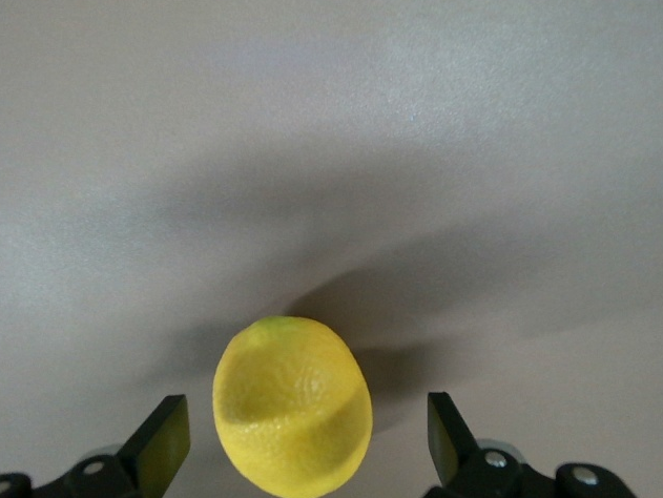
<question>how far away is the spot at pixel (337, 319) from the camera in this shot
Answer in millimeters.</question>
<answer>It's roughly 202 mm from the lens.</answer>
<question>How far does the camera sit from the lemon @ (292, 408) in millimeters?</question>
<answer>Its depth is about 152 mm.</answer>
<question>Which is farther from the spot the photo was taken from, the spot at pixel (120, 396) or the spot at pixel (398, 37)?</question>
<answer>The spot at pixel (120, 396) lies farther out.</answer>
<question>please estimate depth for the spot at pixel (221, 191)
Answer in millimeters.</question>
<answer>Around 192 mm.</answer>
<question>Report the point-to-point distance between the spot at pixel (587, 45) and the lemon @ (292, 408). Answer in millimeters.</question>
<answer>It comes to 187 mm.</answer>
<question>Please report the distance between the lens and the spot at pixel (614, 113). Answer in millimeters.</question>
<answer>The camera is 169 mm from the spot at pixel (614, 113).</answer>
